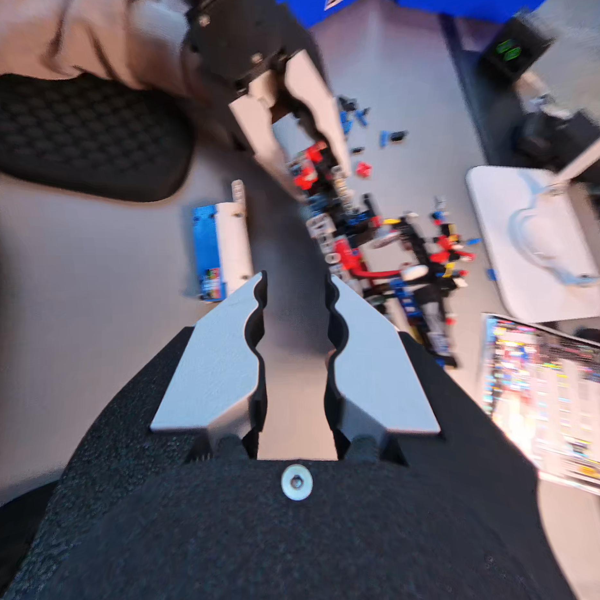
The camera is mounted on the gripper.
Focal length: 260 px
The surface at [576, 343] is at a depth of 310 millimetres.
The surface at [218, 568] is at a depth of 40 millimetres.
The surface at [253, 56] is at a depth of 204 millimetres.
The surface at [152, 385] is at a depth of 72 millimetres.
